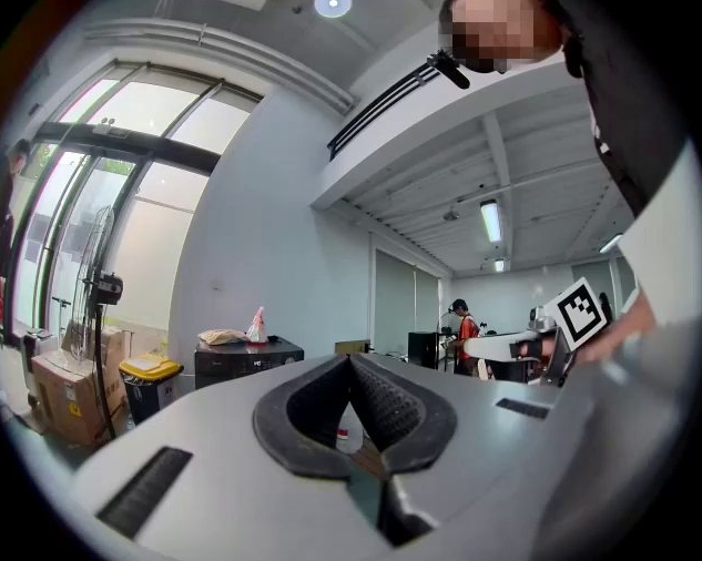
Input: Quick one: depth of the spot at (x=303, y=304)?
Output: 1.80 meters.
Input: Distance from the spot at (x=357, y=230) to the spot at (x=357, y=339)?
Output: 1.64 meters.
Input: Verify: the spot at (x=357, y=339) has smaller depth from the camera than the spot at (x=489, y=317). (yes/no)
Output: Yes.
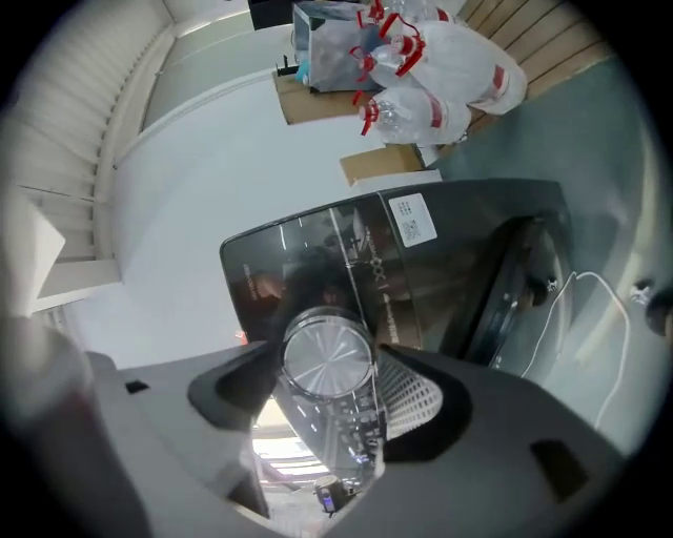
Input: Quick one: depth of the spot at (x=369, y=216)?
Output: 0.11 meters.
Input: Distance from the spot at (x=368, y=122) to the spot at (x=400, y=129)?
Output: 0.14 meters.
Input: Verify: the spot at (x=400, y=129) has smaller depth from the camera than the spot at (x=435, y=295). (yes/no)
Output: No.
